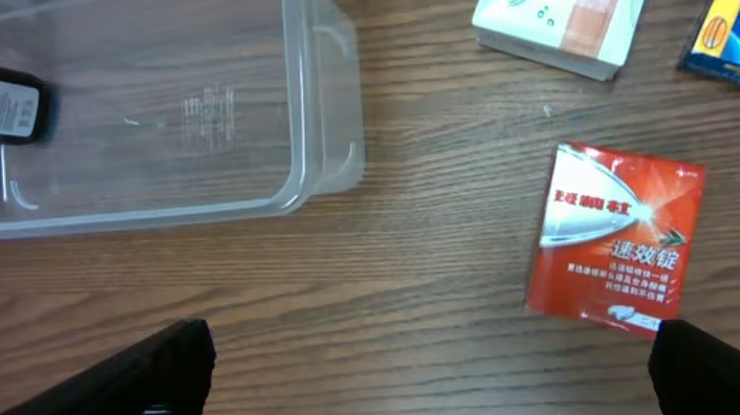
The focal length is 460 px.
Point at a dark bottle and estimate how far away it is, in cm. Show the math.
Position in the image: (10, 91)
Opposite edges: (12, 70), (12, 144)
Apparent size = 144 - 70 = 74 px
Actual size ≈ 5.1 cm
Distance = focal length · actual size / apparent size = 460 · 5.1 / 74 = 31.7 cm
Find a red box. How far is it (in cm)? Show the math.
Position in the image: (624, 196)
Opposite edges: (599, 321), (632, 154)
Apparent size = √((632 - 599)² + (321 - 154)²) = 170 px
Actual size ≈ 8.5 cm
Distance = focal length · actual size / apparent size = 460 · 8.5 / 170 = 23.0 cm
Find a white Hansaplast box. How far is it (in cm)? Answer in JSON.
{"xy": [561, 2], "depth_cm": 22.7}
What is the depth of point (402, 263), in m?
0.281
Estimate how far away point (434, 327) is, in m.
0.276
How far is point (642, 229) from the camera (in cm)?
22.3
